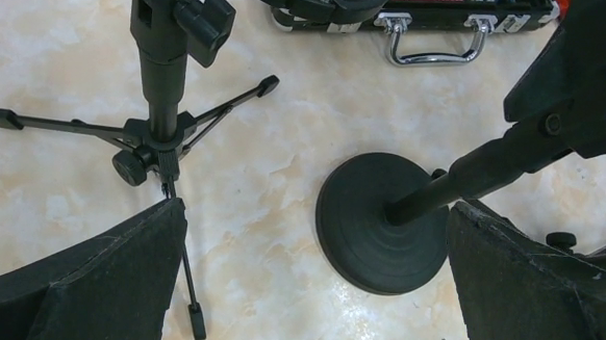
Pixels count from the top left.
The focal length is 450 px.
(1) left or right of the jaws: the shock-mount stand @ column 182, row 24
Solution: left
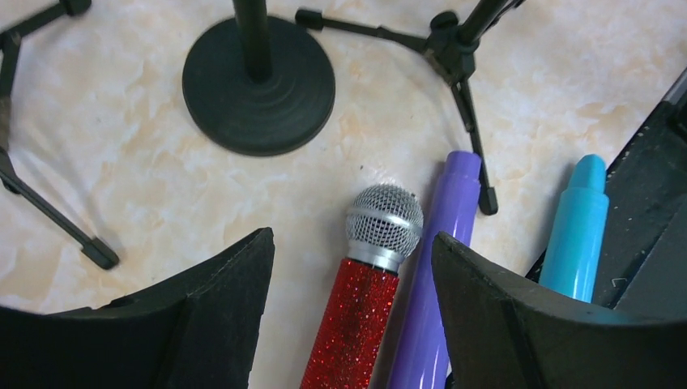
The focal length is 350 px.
(2) left or right of the jaws: the shock-mount stand @ column 447, row 49
Solution: right
